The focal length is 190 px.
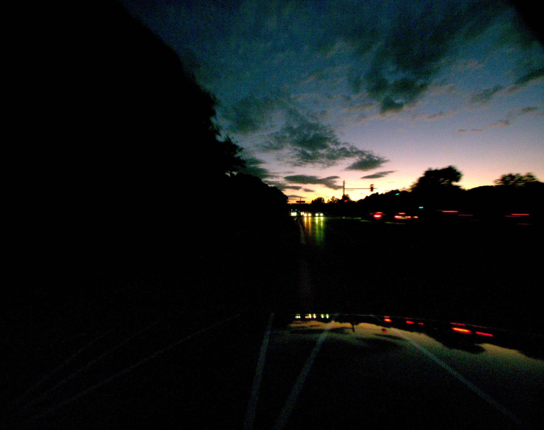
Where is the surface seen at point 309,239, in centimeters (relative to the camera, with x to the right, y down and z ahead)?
(212, 133, 1126)

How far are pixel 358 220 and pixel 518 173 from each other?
5846 centimetres

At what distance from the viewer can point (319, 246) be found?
9013 mm

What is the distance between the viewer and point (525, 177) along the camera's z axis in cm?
4896

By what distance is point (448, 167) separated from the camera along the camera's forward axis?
4030 centimetres

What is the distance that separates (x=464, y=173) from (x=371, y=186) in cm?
2338

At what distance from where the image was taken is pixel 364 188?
35426 mm

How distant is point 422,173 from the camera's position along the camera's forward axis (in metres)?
51.4

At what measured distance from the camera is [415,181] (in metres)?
54.3

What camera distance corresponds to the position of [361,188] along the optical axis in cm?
3554

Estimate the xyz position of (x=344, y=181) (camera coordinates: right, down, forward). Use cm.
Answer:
(1345, -669, 3577)

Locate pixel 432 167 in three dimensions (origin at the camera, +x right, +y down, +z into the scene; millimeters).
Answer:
(34976, -10874, 42061)

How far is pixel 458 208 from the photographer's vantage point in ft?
139

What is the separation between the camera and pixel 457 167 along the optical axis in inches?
1584
